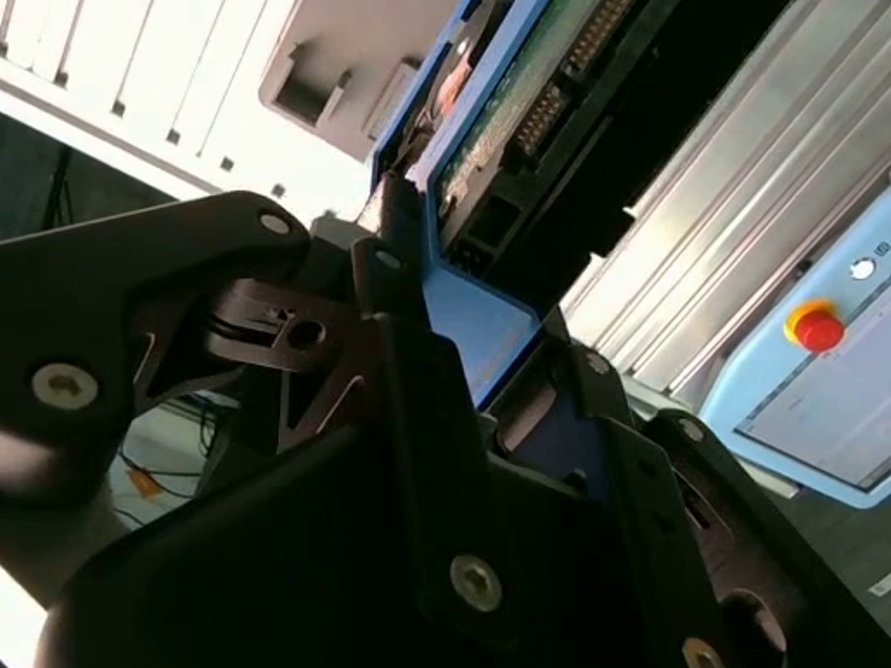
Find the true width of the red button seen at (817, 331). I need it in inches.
1.2 inches
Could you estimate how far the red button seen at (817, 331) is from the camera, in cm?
47.0 centimeters
